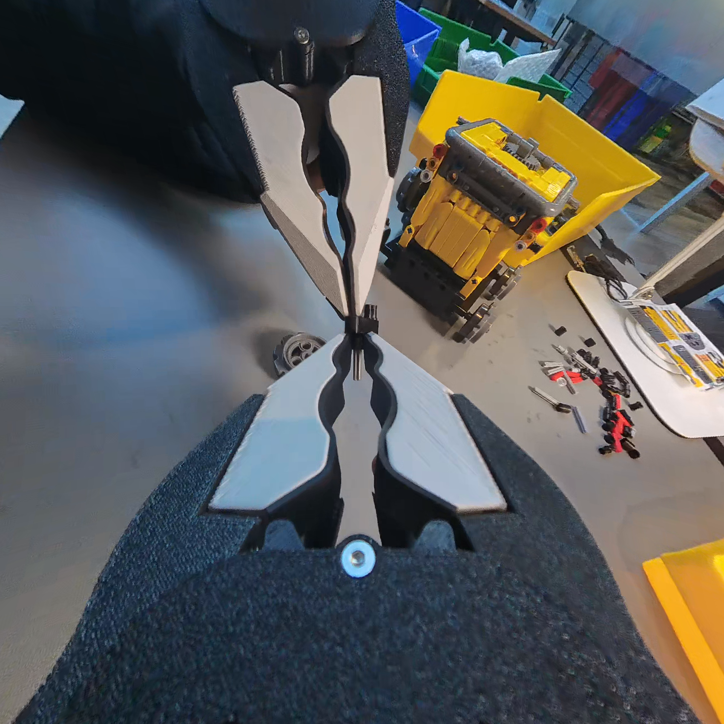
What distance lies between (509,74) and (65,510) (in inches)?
27.21

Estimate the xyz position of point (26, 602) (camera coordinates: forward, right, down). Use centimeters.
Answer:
(10.7, -11.8, 8.5)

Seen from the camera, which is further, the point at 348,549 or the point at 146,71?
the point at 146,71

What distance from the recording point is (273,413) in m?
0.09

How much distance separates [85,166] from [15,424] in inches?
7.76

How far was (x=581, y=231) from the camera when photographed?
0.40 metres

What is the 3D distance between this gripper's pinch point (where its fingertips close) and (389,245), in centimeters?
13.6

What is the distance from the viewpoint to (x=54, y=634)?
0.346 ft

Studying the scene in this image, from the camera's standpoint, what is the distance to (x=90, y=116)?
0.706 feet

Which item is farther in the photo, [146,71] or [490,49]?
[490,49]

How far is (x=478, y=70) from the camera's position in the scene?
1.792ft

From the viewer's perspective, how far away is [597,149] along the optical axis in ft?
1.49

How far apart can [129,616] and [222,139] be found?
15.0 centimetres

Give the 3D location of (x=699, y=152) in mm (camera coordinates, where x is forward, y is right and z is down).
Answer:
(295, 328, -203)

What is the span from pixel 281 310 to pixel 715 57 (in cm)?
495.4

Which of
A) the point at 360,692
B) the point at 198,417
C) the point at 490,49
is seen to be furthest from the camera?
the point at 490,49

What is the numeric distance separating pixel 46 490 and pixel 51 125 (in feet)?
0.89

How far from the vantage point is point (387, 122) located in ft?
0.44

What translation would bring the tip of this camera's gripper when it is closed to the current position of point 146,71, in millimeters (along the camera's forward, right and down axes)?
(30, -130, -160)

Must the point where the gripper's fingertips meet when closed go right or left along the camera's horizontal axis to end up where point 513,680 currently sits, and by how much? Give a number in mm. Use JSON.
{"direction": "right", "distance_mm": 20}

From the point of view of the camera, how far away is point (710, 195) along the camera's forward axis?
386.1 centimetres

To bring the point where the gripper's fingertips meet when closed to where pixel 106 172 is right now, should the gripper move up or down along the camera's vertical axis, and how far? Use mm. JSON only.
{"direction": "up", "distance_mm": 126}

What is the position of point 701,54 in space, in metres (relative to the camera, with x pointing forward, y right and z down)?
(2.829, 3.166, -2.868)

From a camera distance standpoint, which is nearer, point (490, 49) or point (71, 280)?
point (71, 280)

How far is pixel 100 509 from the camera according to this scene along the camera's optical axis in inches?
4.98

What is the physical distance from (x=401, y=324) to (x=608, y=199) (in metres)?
0.25

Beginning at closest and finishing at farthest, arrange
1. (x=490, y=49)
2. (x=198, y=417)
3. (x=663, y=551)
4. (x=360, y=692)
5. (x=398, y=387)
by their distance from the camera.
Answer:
(x=360, y=692) < (x=398, y=387) < (x=198, y=417) < (x=663, y=551) < (x=490, y=49)
